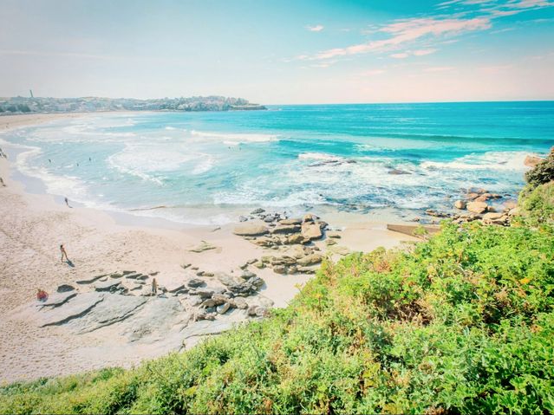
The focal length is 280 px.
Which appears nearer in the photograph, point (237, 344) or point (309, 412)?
point (309, 412)

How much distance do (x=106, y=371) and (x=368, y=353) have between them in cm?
782

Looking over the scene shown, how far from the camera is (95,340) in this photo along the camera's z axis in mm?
11327

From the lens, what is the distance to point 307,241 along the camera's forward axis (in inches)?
727

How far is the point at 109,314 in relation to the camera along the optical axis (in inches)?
487

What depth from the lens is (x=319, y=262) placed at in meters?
16.2

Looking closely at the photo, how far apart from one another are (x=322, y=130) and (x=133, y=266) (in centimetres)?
6729

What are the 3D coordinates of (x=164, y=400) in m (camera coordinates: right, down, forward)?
(-1.94, 3.33, 4.80)

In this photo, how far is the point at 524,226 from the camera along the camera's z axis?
327 inches

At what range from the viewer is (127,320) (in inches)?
477

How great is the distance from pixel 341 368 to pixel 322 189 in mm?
25139

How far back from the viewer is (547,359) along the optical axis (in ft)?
12.7

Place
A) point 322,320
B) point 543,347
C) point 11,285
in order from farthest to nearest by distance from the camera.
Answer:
point 11,285 → point 322,320 → point 543,347

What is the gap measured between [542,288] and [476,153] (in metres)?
45.8

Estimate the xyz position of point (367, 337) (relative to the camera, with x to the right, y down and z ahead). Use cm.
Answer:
(166, 239, 513)

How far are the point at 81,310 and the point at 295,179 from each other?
79.5 ft

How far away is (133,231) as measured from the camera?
20.3m

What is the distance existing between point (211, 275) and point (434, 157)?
3932cm

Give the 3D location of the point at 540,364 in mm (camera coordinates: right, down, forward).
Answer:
(3683, 2192, 3900)

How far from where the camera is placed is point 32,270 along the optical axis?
1590 centimetres

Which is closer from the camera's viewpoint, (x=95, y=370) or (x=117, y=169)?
(x=95, y=370)

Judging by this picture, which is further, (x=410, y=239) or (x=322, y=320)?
(x=410, y=239)

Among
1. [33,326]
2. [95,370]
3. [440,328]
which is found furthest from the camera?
[33,326]
